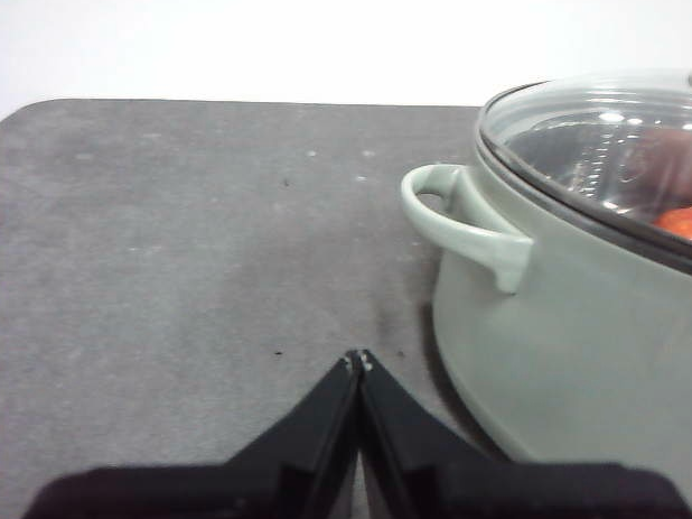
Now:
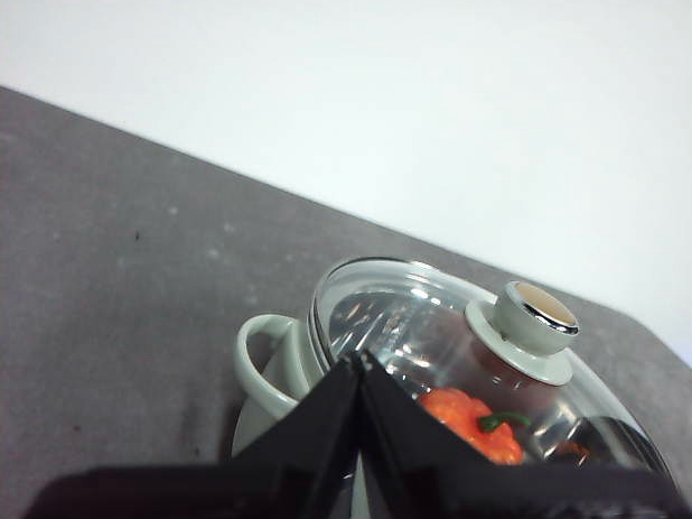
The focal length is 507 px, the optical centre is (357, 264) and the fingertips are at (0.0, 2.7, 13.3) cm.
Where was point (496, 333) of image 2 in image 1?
out of view
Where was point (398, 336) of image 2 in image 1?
[597, 180]
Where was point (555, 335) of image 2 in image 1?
out of view
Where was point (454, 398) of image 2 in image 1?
out of view
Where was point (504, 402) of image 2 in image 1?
out of view
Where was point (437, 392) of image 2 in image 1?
[673, 212]
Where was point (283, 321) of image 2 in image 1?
[449, 169]
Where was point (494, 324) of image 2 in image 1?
out of view
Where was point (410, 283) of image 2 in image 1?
[595, 107]
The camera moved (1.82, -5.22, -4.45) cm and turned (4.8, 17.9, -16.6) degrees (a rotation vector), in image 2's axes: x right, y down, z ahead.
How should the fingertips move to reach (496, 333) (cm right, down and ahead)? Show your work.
Same point in image 1: out of view, so can't triangulate
Depth by eye ≈ 28.4 cm
Right of the camera = (x - centre x) * depth / focal length = (496 - 357) * 28.4 / 507 = 7.8 cm
Down from the camera = (y - centre y) * depth / focal length = (333 - 264) * 28.4 / 507 = 3.9 cm
Offset = (right, down, depth) - fingertips = (7.8, 3.9, 28.4) - (0.0, 2.7, 13.3) = (7.8, 1.2, 15.1) cm
Would the fingertips close on that exact spot? no
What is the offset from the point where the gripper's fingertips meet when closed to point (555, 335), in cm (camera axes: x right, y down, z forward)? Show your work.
Same point in image 1: out of view, so can't triangulate
Depth by eye ≈ 27.0 cm
Right of the camera = (x - centre x) * depth / focal length = (555 - 357) * 27.0 / 507 = 10.5 cm
Down from the camera = (y - centre y) * depth / focal length = (335 - 264) * 27.0 / 507 = 3.8 cm
Offset = (right, down, depth) - fingertips = (10.5, 3.8, 27.0) - (0.0, 2.7, 13.3) = (10.5, 1.1, 13.7) cm
Would the fingertips close on that exact spot? no
